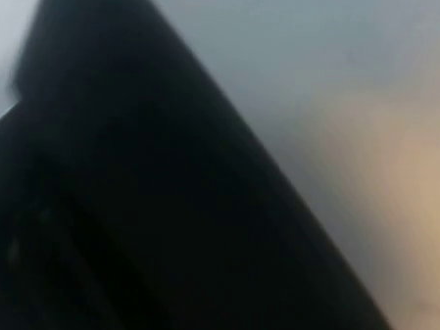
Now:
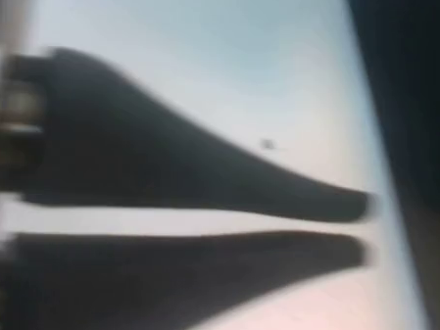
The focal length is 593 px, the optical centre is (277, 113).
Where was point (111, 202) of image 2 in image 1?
moved
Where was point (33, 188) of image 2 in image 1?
moved
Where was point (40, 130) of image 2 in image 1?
out of view
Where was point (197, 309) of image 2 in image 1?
out of view
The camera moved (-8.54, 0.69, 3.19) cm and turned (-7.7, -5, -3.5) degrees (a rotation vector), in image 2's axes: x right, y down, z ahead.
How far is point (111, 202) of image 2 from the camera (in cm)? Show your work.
In image 1: it moved, so can't triangulate
Estimated depth ≈ 12.2 cm
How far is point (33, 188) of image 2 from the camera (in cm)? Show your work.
In image 1: it moved, so can't triangulate
Estimated depth ≈ 11.8 cm
